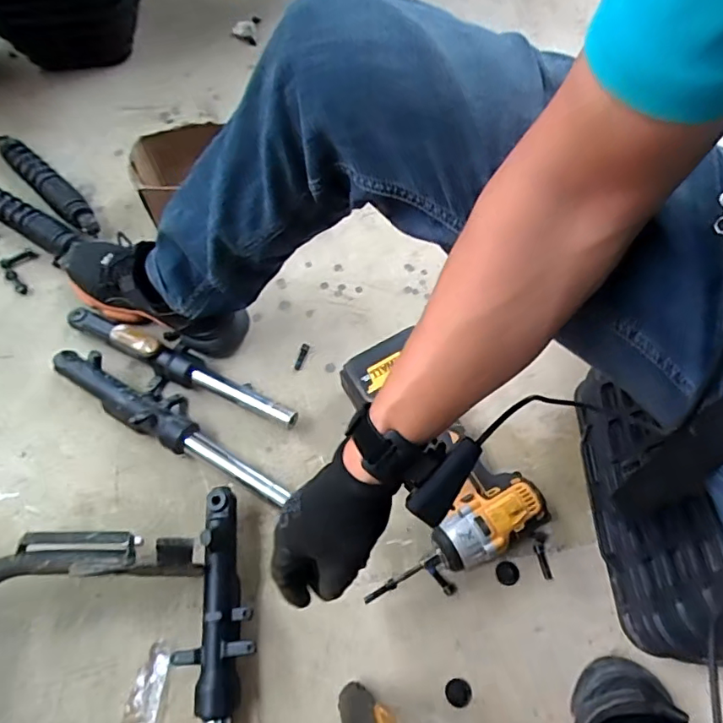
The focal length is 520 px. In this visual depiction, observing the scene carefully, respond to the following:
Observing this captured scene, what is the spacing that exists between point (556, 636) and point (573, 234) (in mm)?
444

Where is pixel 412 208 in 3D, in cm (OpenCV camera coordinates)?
(3.8, -11.3, 38.6)

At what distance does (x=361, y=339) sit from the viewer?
0.721m

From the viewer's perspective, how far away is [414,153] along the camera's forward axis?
35.2 centimetres

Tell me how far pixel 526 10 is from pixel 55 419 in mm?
1146

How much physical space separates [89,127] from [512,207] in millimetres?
1016

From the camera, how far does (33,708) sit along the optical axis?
531 millimetres

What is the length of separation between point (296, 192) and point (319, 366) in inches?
11.65

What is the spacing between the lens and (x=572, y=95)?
0.868ft

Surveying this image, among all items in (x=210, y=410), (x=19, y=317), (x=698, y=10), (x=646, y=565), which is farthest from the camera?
(x=19, y=317)

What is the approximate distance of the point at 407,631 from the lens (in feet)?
1.786

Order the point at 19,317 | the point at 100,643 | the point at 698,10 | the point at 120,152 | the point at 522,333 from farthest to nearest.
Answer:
the point at 120,152
the point at 19,317
the point at 100,643
the point at 522,333
the point at 698,10

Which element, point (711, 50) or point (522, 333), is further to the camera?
point (522, 333)

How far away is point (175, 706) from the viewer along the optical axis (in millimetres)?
521

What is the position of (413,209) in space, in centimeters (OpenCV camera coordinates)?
(3.8, -11.2, 38.5)

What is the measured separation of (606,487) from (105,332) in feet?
2.149

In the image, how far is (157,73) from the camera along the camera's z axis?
3.454 feet

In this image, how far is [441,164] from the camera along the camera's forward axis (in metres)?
0.352

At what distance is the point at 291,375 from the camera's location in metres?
0.694

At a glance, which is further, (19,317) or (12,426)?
(19,317)

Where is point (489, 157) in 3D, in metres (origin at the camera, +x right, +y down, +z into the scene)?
(0.084, -0.134, 0.344)

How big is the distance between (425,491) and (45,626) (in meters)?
0.468

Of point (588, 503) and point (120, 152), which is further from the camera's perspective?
point (120, 152)
